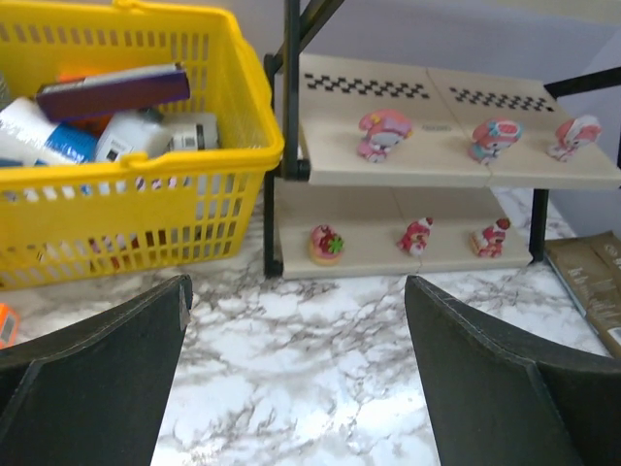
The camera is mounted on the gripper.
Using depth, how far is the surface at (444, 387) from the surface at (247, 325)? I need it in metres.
approx 0.452 m

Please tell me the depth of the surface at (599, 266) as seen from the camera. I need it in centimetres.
Its depth is about 69.7 cm.

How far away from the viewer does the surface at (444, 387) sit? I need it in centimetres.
Close to 10.5 cm.

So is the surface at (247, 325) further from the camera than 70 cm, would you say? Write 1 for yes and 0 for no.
0

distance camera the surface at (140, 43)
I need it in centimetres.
About 54.5 cm from the camera.

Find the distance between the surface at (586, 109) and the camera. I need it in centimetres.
Maybe 81.1 cm.

